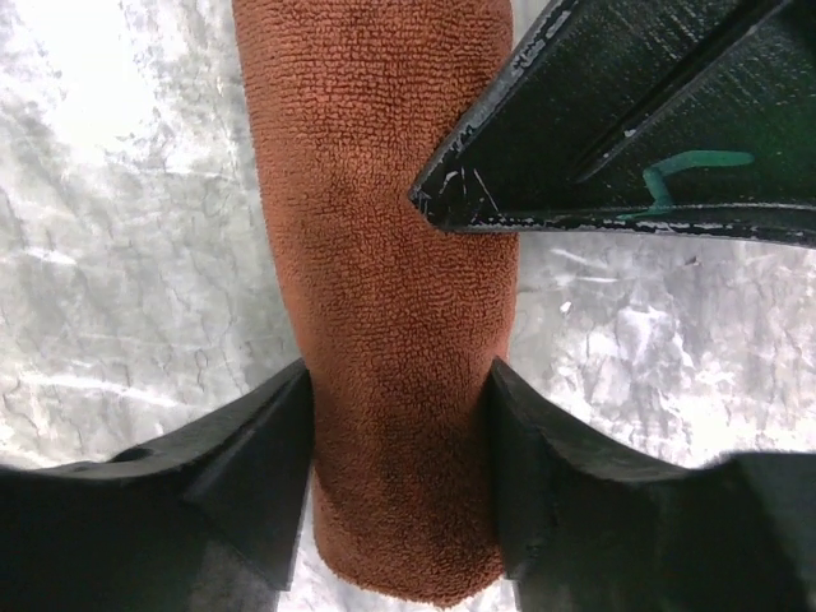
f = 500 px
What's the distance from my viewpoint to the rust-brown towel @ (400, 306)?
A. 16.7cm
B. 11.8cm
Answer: B.
